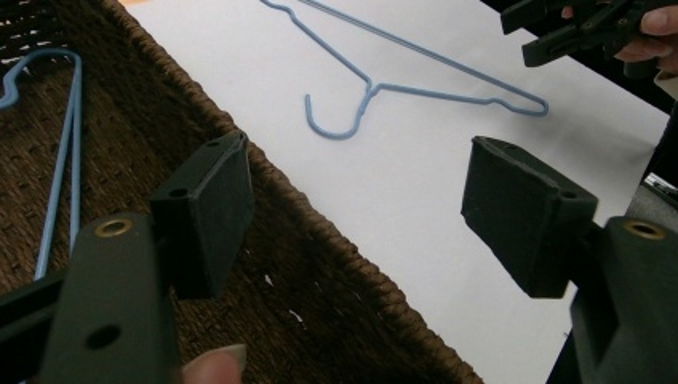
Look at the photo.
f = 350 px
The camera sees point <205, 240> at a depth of 7.8cm.
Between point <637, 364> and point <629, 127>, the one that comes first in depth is point <637, 364>.
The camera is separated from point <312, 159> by 29.7cm.
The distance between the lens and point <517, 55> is 47.5cm.
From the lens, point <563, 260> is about 8.0cm away.
